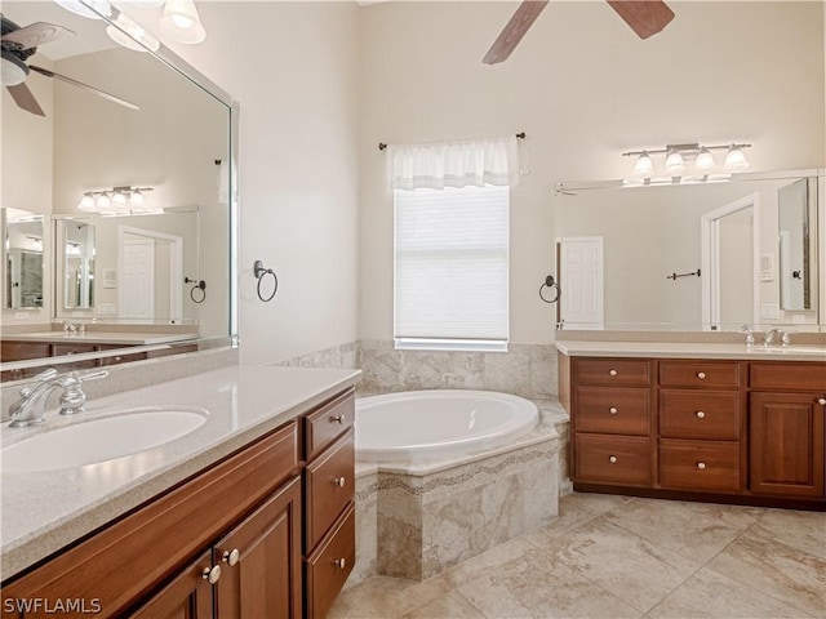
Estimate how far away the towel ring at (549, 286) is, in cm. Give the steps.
Opposite edges: (549, 274), (549, 304)
Real size ≈ 21.1 cm
Apparent size = 304 − 274 = 30 px
Focal length ≈ 430 px
Distance from the camera = focal length × real size ÷ apparent size = 430 × 21.1 ÷ 30 = 302.4 cm
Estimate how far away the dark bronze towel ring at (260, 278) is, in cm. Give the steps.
Opposite edges: (260, 260), (266, 303)
Real size ≈ 20.9 cm
Apparent size = √((266 − 260)² + (303 − 260)²) = 43 px
Distance from the camera = focal length × real size ÷ apparent size = 430 × 20.9 ÷ 43 = 209.0 cm
